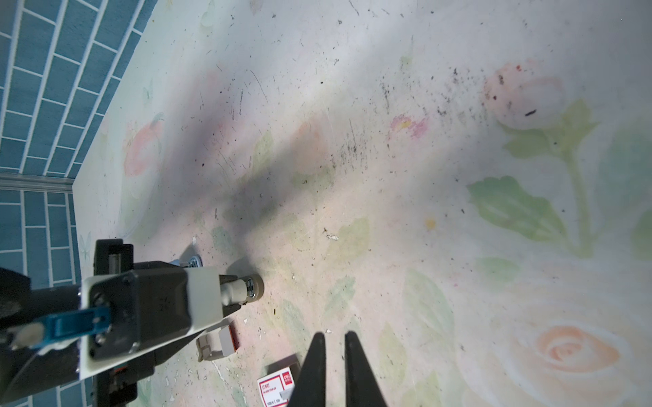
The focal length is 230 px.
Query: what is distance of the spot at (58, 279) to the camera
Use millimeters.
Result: Around 626 mm.
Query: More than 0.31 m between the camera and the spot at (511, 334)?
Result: Nope
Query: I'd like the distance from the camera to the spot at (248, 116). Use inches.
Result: Roughly 10.5 in.
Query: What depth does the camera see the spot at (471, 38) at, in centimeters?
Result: I'd say 15.1 cm.
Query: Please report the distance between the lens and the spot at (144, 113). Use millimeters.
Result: That's 420 mm.
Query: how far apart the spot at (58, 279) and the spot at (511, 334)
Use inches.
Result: Approximately 38.9 in.
